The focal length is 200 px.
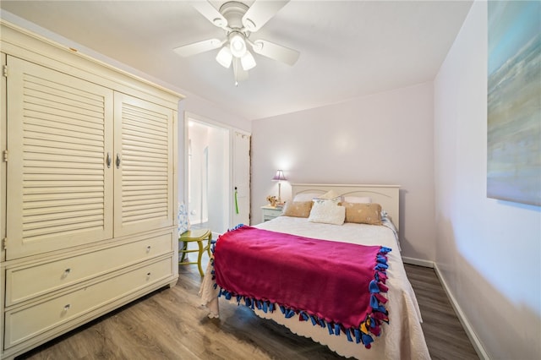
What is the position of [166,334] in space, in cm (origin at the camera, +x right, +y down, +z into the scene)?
(-81, 121, 154)

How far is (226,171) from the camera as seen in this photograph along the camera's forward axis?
395 centimetres

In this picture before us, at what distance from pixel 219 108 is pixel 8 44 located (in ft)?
8.10

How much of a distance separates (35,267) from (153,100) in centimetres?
163

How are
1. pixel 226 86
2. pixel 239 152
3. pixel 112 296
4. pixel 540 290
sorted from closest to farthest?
pixel 540 290
pixel 112 296
pixel 226 86
pixel 239 152

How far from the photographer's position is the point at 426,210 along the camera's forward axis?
273 centimetres

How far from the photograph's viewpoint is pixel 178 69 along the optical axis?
7.68 ft

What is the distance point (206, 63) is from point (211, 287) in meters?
2.31

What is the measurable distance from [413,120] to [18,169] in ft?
13.4

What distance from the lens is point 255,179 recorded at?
4305 millimetres

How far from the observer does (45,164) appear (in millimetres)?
1382

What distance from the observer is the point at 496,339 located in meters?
1.16

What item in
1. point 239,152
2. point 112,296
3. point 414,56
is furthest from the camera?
point 239,152

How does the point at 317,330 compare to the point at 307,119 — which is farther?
the point at 307,119

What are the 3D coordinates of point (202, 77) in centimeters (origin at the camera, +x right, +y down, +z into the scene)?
(-87, -132, 251)

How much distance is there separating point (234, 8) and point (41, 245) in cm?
217

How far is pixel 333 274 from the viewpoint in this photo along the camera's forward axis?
4.11 ft

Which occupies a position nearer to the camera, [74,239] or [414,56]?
[74,239]

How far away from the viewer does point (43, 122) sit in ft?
4.52

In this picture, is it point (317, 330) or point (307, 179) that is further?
point (307, 179)

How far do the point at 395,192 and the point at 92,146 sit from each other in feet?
11.6

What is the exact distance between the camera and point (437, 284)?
7.38 ft

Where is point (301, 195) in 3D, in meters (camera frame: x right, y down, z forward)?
(0.53, 0.27, 3.39)
